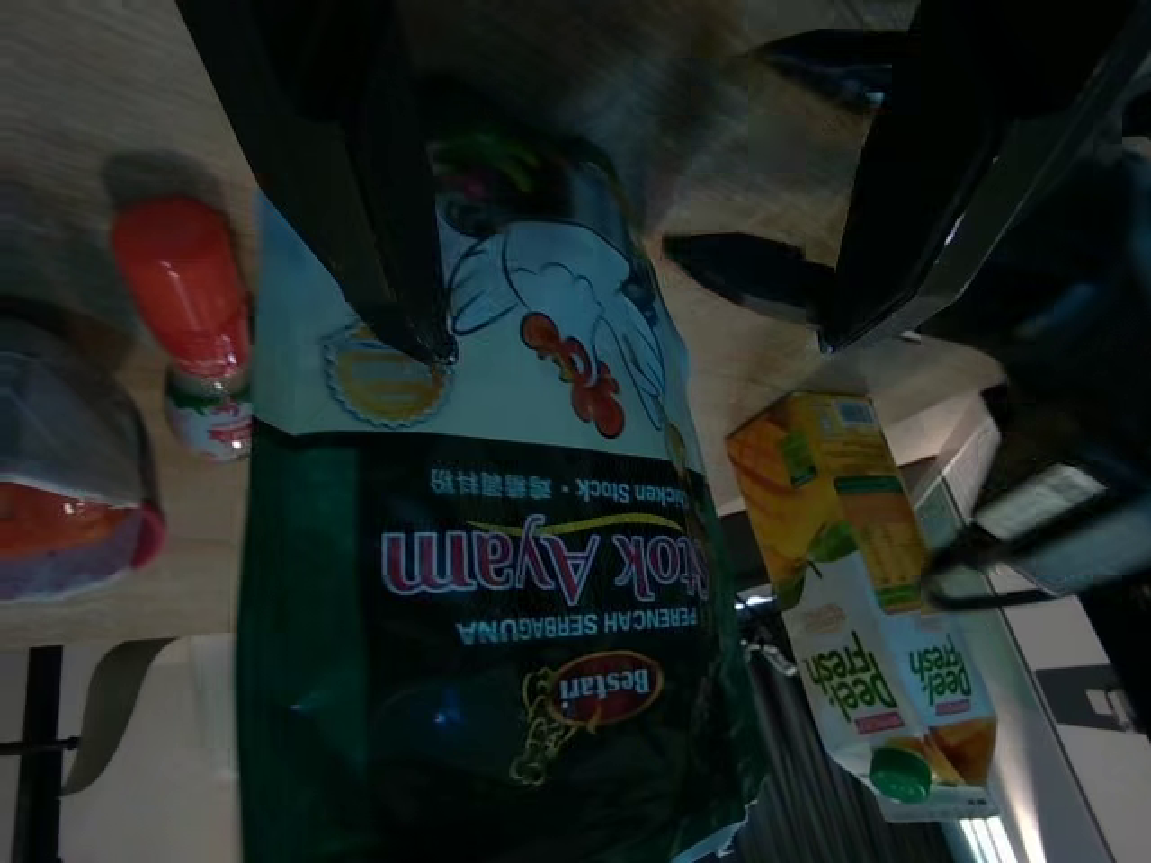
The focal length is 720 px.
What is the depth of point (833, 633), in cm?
37.2
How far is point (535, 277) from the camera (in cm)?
16.6
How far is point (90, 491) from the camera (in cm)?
18.6
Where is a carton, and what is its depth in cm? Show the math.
Pixel: (892, 684)
Endpoints: (788, 398), (941, 819)
Size in pixels = √((941 - 788)² + (819 - 398)²) = 448 px
True size ≈ 22.1 cm
Distance from the camera = focal length × true size / size in pixels = 720 × 22.1 / 448 = 35.5 cm
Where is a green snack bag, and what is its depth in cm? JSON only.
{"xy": [493, 673], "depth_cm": 13.1}
